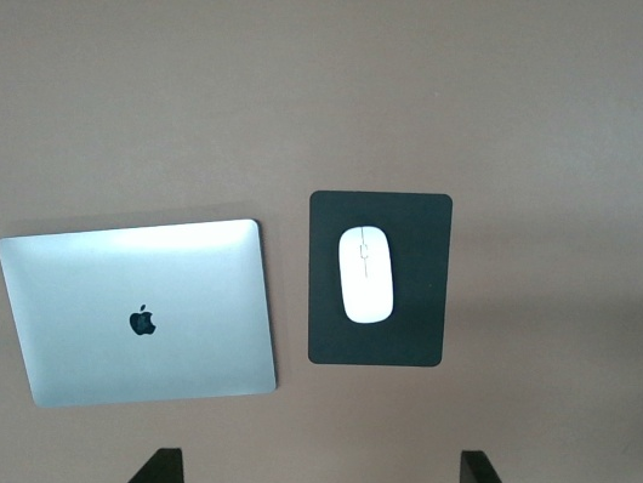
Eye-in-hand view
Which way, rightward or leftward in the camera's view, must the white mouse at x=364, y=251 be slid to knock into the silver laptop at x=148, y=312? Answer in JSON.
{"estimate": "leftward"}
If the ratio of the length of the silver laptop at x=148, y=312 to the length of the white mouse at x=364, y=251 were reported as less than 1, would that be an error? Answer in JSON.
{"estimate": "yes"}
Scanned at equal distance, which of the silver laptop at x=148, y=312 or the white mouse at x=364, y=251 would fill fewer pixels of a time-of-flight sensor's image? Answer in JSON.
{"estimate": "the white mouse"}
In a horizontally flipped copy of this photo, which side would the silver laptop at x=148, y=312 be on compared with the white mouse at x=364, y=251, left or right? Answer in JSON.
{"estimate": "right"}
